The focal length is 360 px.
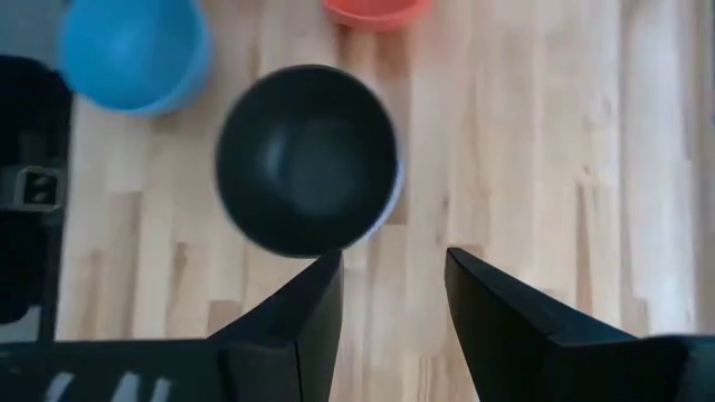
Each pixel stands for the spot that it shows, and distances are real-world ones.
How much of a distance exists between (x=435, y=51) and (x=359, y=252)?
0.795ft

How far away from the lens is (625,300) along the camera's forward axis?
37.8cm

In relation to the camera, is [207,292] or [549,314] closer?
[549,314]

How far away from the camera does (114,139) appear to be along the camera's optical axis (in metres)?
0.432

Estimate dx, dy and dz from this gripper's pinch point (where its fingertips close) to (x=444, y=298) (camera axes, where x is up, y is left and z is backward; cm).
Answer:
(-8.7, -7.6, -28.3)

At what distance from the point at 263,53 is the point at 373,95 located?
21.0 cm

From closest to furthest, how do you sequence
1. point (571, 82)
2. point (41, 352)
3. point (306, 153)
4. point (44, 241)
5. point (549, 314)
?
point (41, 352)
point (549, 314)
point (306, 153)
point (571, 82)
point (44, 241)

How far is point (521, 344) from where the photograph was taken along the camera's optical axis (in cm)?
6.5

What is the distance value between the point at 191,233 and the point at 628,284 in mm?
482

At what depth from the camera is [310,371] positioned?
0.066 meters

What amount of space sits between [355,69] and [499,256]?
0.263 m

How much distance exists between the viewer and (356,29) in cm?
41.9

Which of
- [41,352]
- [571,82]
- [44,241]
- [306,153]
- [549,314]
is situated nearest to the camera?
[41,352]

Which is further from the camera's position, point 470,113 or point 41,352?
point 470,113

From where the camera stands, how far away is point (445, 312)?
1.285 ft

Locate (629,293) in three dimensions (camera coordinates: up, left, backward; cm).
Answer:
(-9.7, -27.9, -37.8)

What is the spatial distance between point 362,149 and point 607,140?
26.7 centimetres

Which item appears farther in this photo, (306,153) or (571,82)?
(571,82)

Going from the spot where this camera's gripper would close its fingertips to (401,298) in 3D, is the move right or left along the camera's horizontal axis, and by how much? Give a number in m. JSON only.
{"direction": "right", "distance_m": 0.030}

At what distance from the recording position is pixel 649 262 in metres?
0.378

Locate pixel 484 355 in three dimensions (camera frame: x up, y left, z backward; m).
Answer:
(-0.035, -0.027, -0.081)

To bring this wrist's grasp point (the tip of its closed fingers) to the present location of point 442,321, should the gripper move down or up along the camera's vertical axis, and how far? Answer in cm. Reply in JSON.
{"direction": "down", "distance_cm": 11.1}

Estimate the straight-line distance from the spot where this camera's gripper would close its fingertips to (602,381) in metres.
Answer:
0.067

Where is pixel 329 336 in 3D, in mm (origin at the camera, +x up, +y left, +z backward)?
(-31, 8, -82)

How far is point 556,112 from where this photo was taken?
0.396m

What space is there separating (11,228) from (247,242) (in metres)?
0.290

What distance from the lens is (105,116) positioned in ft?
1.426
